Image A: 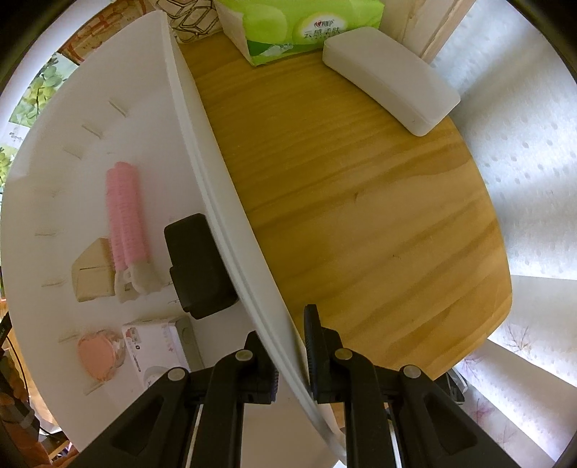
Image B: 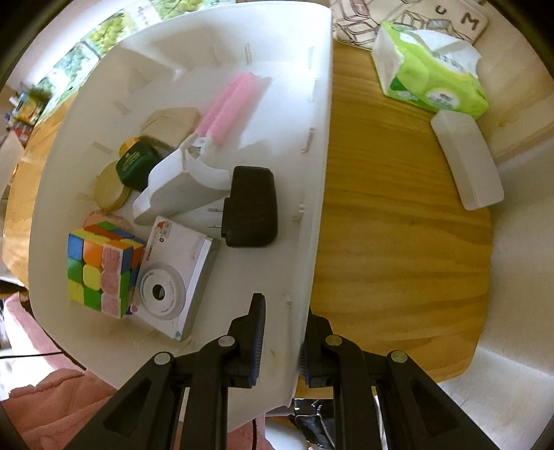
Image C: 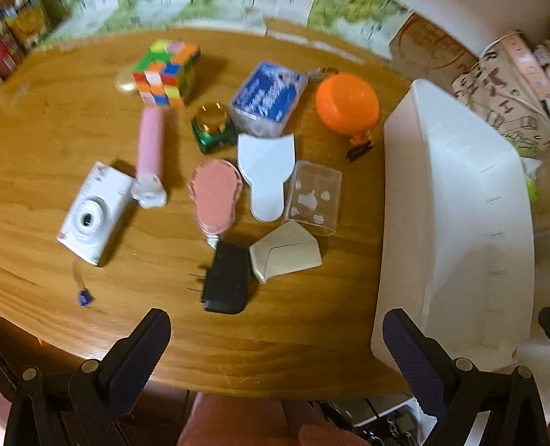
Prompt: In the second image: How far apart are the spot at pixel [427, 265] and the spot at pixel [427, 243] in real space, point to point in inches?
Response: 1.5 in

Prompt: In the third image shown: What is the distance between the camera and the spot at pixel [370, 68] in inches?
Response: 12.9 in

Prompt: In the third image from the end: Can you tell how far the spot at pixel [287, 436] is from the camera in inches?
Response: 5.4 in

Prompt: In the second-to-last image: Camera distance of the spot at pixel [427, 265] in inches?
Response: 11.9 in

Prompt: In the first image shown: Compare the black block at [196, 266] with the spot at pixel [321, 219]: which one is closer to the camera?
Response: the black block at [196, 266]

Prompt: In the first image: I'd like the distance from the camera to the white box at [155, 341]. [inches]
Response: 4.8 in

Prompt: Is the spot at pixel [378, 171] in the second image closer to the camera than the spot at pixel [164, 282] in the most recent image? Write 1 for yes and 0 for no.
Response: 0

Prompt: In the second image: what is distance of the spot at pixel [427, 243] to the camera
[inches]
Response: 12.0 in

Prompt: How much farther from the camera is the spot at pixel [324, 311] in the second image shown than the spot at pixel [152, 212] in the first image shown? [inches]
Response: 6.2 in

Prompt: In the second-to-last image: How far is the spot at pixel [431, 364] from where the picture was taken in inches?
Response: 11.4 in

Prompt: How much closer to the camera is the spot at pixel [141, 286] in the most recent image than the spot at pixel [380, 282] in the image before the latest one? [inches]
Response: 3.9 in

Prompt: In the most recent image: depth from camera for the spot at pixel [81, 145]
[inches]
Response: 8.7 in

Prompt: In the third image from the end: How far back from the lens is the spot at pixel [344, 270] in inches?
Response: 6.1 in

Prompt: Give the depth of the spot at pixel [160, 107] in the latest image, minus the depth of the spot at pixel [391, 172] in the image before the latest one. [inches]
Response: -3.6 in

